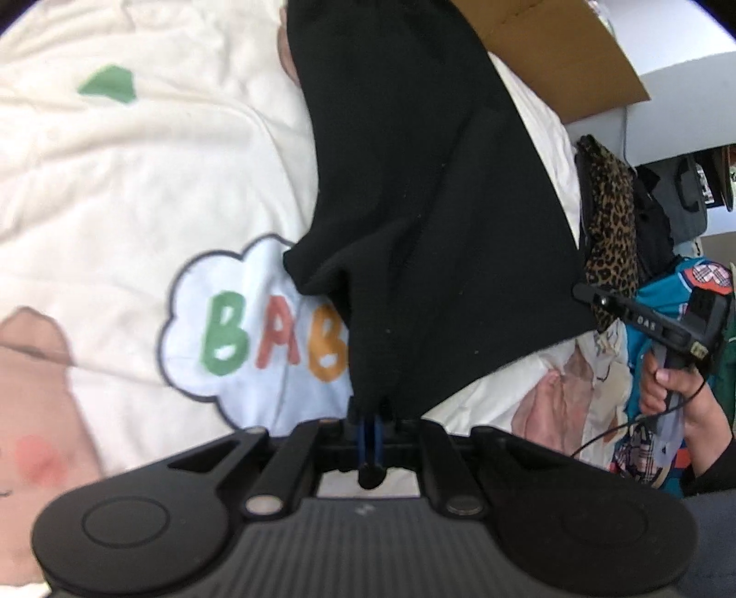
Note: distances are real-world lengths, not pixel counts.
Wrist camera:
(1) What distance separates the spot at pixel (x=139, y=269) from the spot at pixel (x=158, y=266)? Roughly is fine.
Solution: 11 mm
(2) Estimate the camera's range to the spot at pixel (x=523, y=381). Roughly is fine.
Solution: 297 mm
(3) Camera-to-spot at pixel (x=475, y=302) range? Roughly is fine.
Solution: 235 mm
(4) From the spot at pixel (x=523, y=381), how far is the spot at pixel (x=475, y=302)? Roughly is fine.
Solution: 116 mm
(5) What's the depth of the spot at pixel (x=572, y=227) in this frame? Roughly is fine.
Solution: 378 mm
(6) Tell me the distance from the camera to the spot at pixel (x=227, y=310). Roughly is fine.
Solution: 180 mm
